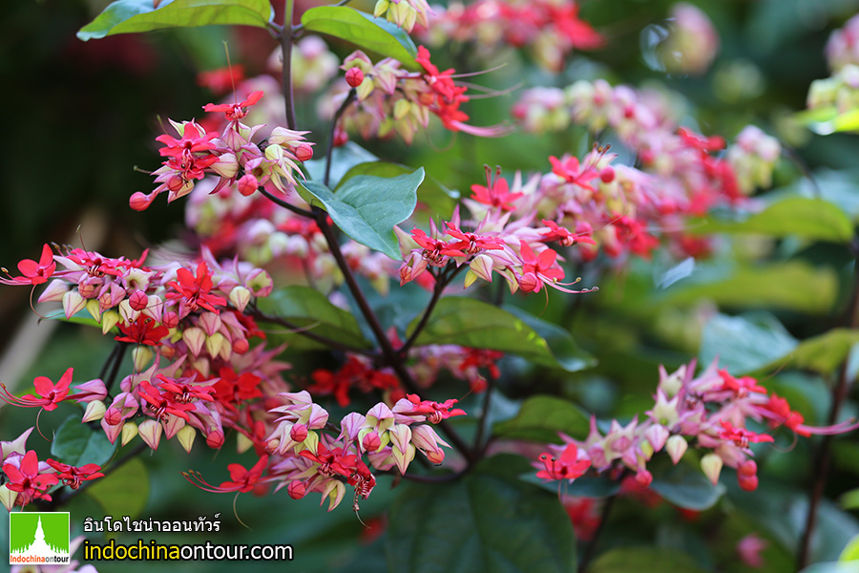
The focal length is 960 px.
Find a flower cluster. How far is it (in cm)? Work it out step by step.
Position in the image: (340, 452)
Opposite edges: (185, 477), (464, 413)
Apparent span = sqrt((464 - 185)^2 + (477 - 413)^2) = 286 px
Real span ≈ 9.4 cm
Distance from the camera = focal length * real span / apparent span = 960 * 9.4 / 286 = 31.6 cm
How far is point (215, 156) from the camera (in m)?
0.315
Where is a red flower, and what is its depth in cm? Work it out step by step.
Position in the image: (196, 289)
Opposite edges: (176, 275), (221, 306)
Apparent span = sqrt((221 - 176)^2 + (306 - 275)^2) = 55 px
Real span ≈ 1.8 cm
Distance from the camera = focal length * real span / apparent span = 960 * 1.8 / 55 = 31.4 cm
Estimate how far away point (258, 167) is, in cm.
31.6
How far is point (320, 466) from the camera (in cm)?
31.7
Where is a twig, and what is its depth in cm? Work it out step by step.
Position in the image: (332, 131)
Opposite edges: (323, 183), (352, 88)
Apparent span = sqrt((352 - 323)^2 + (183 - 88)^2) = 99 px
Real span ≈ 3.8 cm
Distance from the camera = focal length * real span / apparent span = 960 * 3.8 / 99 = 36.8 cm
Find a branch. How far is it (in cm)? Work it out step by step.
Position in the image: (309, 333)
Opposite edges: (249, 312), (375, 355)
Apparent span = sqrt((375 - 249)^2 + (355 - 312)^2) = 133 px
Real span ≈ 5.0 cm
Distance from the camera = focal length * real span / apparent span = 960 * 5.0 / 133 = 36.1 cm
